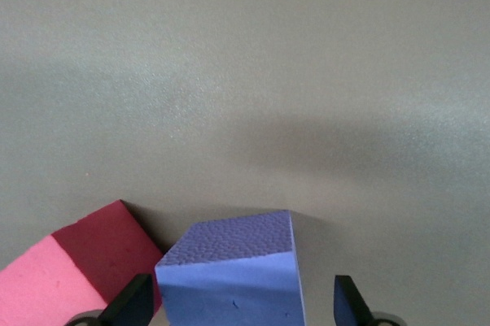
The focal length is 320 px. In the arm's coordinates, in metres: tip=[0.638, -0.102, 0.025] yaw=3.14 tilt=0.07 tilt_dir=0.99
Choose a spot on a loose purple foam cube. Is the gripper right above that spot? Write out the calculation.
Loose purple foam cube: at (232, 301)
Spot straight below the gripper: (243, 293)
Error right in the picture ≈ -0.001 m
Error up in the picture ≈ 0.013 m (measured in the arm's xy plane; from this camera angle, the point appears below the landing spot)
Picture right, in the arm's axes = (cos(yaw), sin(yaw)) = (cos(3.14), sin(3.14)) = (-1.000, 0.002)
Picture up, in the arm's axes = (-sin(yaw), cos(yaw)) = (-0.002, -1.000)
Move = error right × picture right + error up × picture up = -0.001 × (-1.000, 0.002) + 0.013 × (-0.002, -1.000) = (0.001, -0.013) m
Goal = tip + move = (0.638, -0.102) + (0.001, -0.013) = (0.639, -0.115) m
Length of the move = √(0.001² + (-0.013)²) = 0.013 m
Lined up (within 0.02 m)? 0.013 < 0.02, so yes
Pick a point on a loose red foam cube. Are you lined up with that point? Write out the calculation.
Loose red foam cube: at (81, 264)
Spot straight below the gripper: (243, 293)
Error right in the picture ≈ -0.067 m
Error up in the picture ≈ 0.028 m
Picture right, in the arm's axes = (cos(yaw), sin(yaw)) = (cos(3.14), sin(3.14)) = (-1.000, 0.002)
Picture up, in the arm's axes = (-sin(yaw), cos(yaw)) = (-0.002, -1.000)
Move = error right × picture right + error up × picture up = -0.067 × (-1.000, 0.002) + 0.028 × (-0.002, -1.000) = (0.067, -0.028) m
Goal = tip + move = (0.638, -0.102) + (0.067, -0.028) = (0.705, -0.130) m
Length of the move = √(0.067² + (-0.028)²) = 0.073 m
Lined up (within 0.02 m)? 0.073 ≥ 0.02, so no
